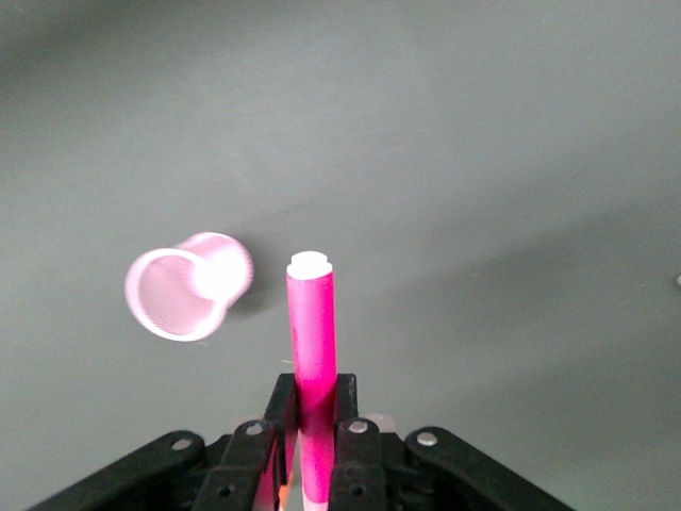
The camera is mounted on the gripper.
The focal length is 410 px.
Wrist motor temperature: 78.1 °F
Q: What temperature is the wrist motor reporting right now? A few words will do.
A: 78.1 °F
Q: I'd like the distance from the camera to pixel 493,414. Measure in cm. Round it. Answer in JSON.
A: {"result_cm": 48}
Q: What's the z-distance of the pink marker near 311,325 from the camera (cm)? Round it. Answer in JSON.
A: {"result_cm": 13}
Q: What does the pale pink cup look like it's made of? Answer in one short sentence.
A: It looks like it's made of plastic.
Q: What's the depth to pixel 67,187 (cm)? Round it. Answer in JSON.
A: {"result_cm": 46}
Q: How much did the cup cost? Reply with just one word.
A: Unknown
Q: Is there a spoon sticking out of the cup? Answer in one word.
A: No
